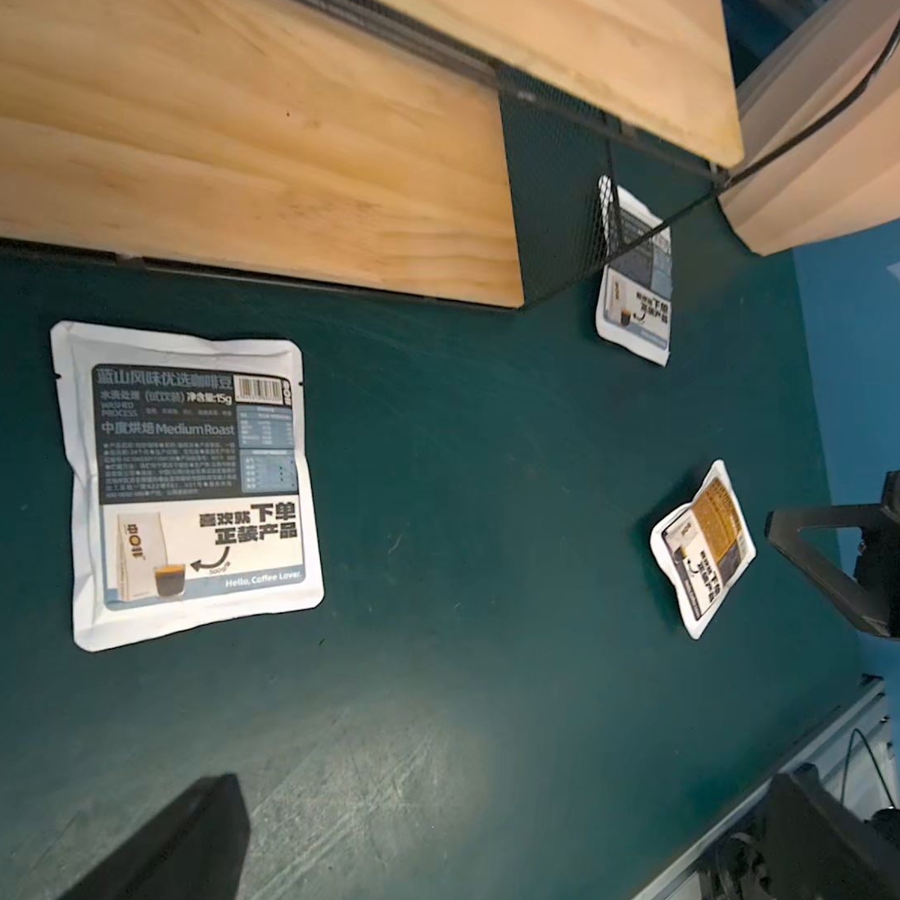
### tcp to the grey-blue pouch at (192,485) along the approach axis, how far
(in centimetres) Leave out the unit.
15.1

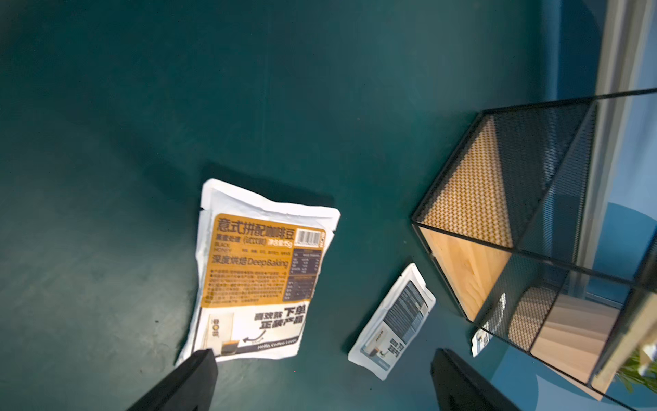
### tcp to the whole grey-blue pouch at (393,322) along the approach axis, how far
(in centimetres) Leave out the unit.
12.5

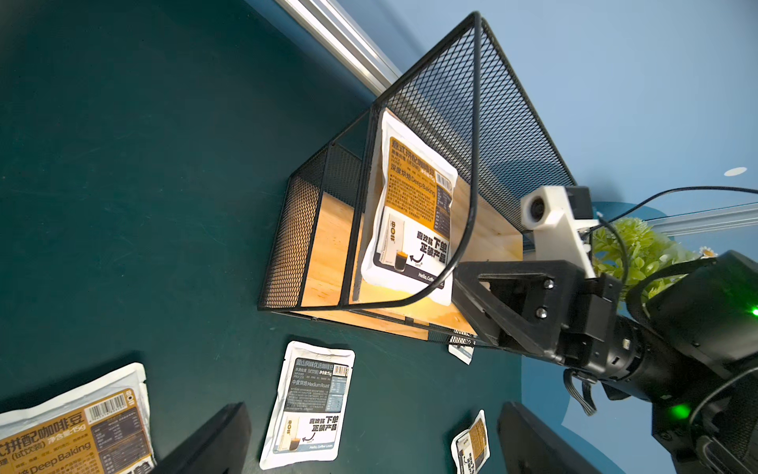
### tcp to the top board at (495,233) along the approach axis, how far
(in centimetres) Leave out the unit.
22.8

